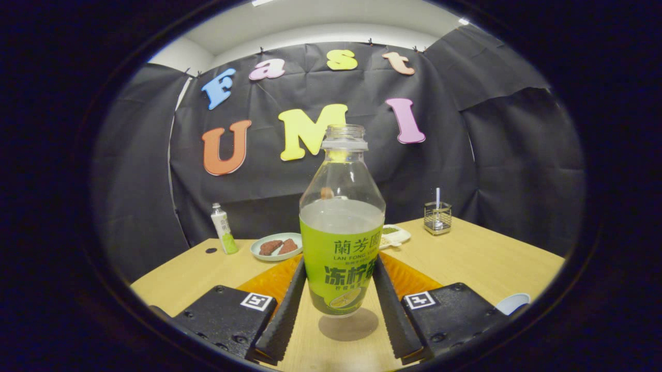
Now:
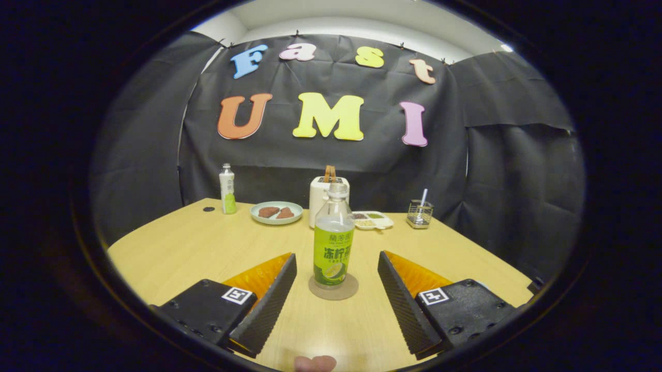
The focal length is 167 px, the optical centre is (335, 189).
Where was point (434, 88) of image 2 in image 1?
[415, 78]
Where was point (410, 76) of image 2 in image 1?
[388, 71]
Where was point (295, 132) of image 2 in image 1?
[283, 156]
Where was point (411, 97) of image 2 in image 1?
[395, 92]
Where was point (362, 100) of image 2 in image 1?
[345, 107]
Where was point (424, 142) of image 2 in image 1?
[422, 137]
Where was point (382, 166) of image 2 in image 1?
[385, 173]
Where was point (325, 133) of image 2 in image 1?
[314, 151]
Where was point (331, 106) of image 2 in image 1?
[314, 120]
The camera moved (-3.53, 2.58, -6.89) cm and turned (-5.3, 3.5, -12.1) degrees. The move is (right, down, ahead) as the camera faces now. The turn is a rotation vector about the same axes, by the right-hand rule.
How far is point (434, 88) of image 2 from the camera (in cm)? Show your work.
Same point in image 1: (415, 78)
Lens distortion: too large to triangulate
Depth ≈ 71.7 cm
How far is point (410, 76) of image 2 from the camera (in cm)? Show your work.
Same point in image 1: (388, 71)
Lens distortion: too large to triangulate
Depth ≈ 70.8 cm
